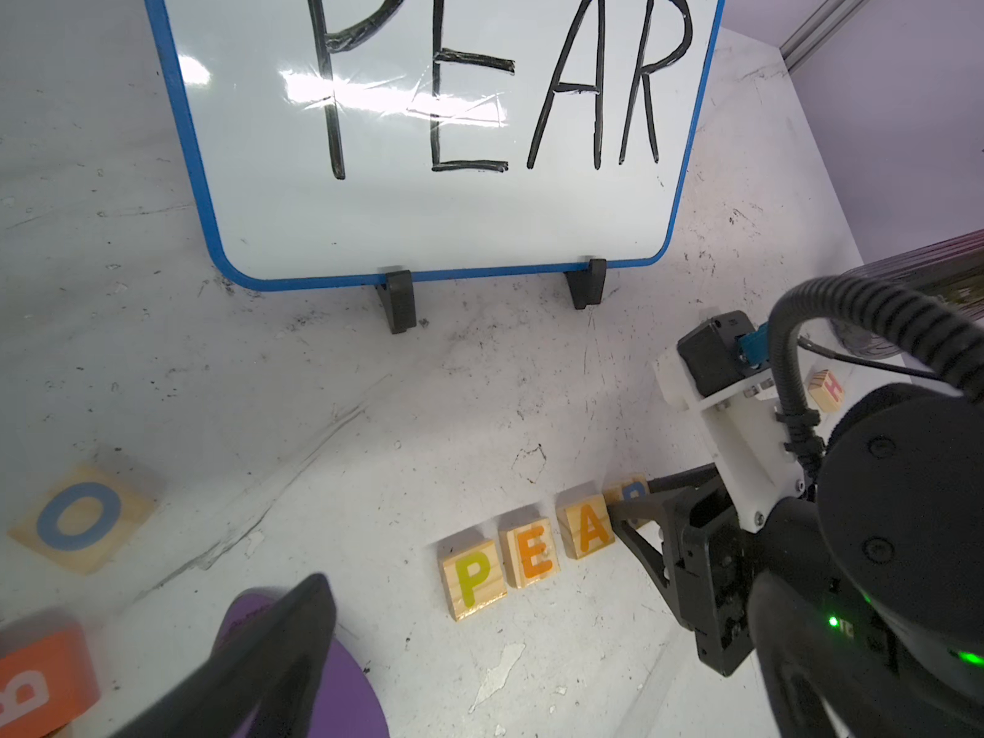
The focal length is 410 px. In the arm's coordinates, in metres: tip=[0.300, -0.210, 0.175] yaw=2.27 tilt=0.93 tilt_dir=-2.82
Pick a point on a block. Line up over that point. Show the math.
Block: pixel (473, 572)
Going straight down, the gripper lands at: (420, 561)
Gap right in the image ≈ 0.026 m
Gap up in the image ≈ -0.005 m
Image right, in the arm's axes = (cos(yaw), sin(yaw)) = (cos(2.27), sin(2.27)) = (-0.644, 0.765)
Image up, in the arm's axes = (-sin(yaw), cos(yaw)) = (-0.765, -0.644)
Move = gap right × image right + gap up × image up = 0.026 × (-0.644, 0.765) + (-0.005) × (-0.765, -0.644) = (-0.013, 0.023) m
Target = tip + move = (0.300, -0.210) + (-0.013, 0.023) = (0.287, -0.187) m
Length of the move = √((-0.013)² + 0.023²) = 0.026 m
Already lined up (within 0.02 m)? 0.026 ≥ 0.02, so no
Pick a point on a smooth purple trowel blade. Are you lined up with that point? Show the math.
Smooth purple trowel blade: pixel (345, 713)
Going straight down, the gripper lands at: (420, 561)
Gap right in the image ≈ -0.029 m
Gap up in the image ≈ -0.054 m
Image right, in the arm's axes = (cos(yaw), sin(yaw)) = (cos(2.27), sin(2.27)) = (-0.644, 0.765)
Image up, in the arm's axes = (-sin(yaw), cos(yaw)) = (-0.765, -0.644)
Move = gap right × image right + gap up × image up = -0.029 × (-0.644, 0.765) + (-0.054) × (-0.765, -0.644) = (0.060, 0.013) m
Target = tip + move = (0.300, -0.210) + (0.060, 0.013) = (0.360, -0.197) m
Length of the move = √(0.060² + 0.013²) = 0.061 m
Lined up (within 0.02 m)? 0.061 ≥ 0.02, so no
